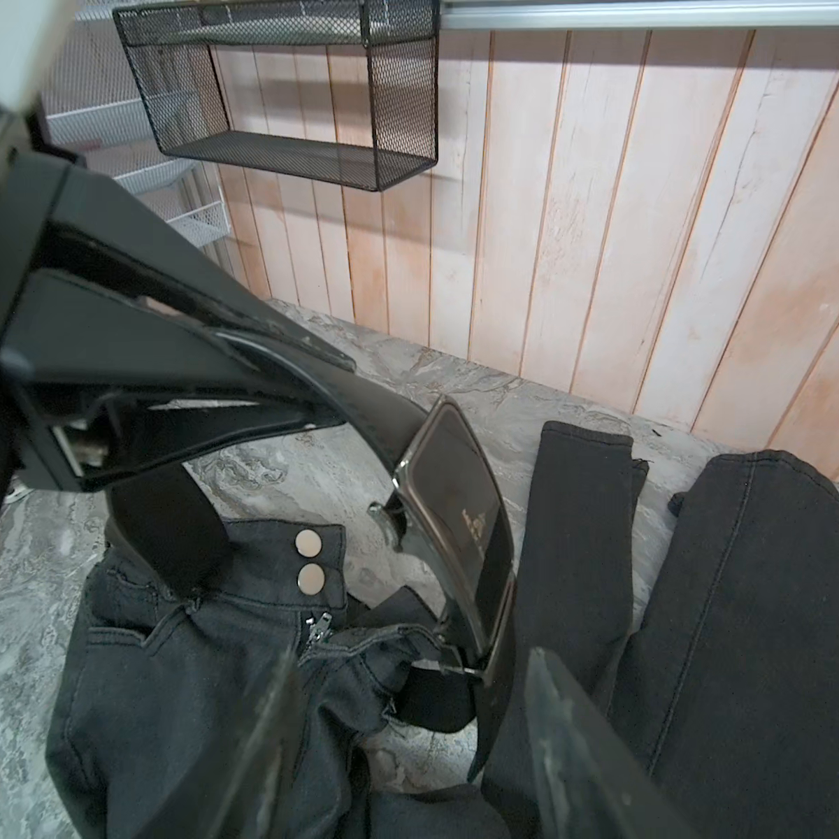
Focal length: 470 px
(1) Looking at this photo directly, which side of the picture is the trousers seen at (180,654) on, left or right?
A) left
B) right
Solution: A)
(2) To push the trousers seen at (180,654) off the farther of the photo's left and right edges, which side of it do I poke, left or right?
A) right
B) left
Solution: B)
